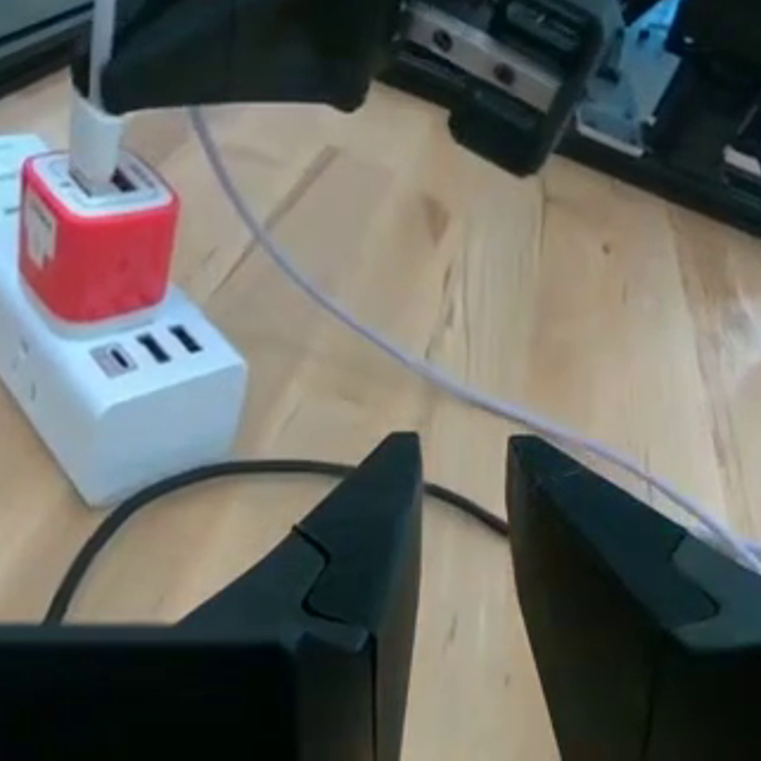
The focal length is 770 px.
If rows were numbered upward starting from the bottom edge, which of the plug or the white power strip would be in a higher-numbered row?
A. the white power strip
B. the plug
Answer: B
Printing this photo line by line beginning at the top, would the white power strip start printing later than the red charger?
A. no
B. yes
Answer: B
